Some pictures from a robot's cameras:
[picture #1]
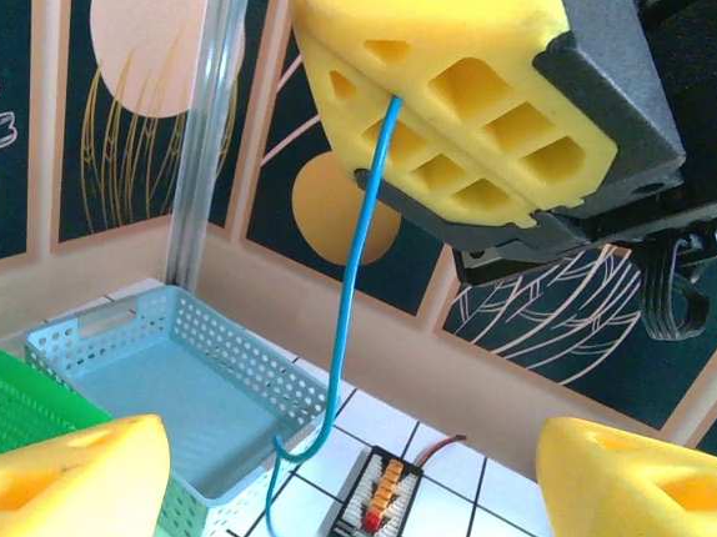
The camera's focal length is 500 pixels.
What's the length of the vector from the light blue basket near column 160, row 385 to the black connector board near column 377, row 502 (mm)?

297

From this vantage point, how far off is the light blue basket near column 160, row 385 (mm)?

606

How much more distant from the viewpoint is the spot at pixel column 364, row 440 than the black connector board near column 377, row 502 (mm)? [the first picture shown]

112

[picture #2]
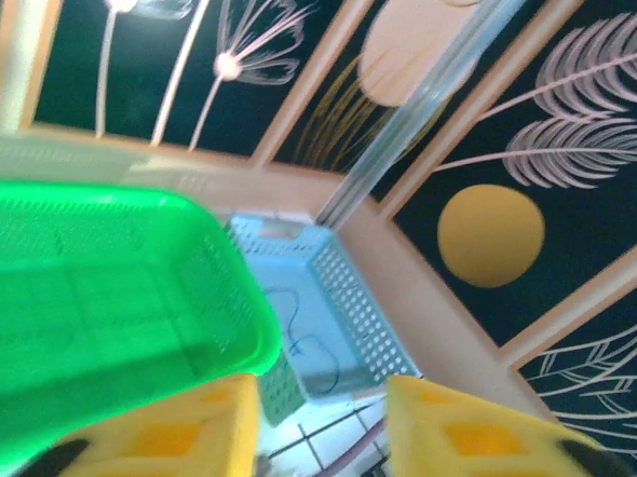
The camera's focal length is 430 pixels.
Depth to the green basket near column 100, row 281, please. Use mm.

497

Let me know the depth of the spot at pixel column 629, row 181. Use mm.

598

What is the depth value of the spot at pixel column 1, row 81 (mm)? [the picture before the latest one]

476

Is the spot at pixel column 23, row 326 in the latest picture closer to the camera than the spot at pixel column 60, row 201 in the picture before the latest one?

yes

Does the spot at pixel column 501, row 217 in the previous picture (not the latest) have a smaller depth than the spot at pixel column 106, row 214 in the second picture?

yes

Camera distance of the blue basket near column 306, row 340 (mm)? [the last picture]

625

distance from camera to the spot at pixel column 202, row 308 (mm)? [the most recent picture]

531

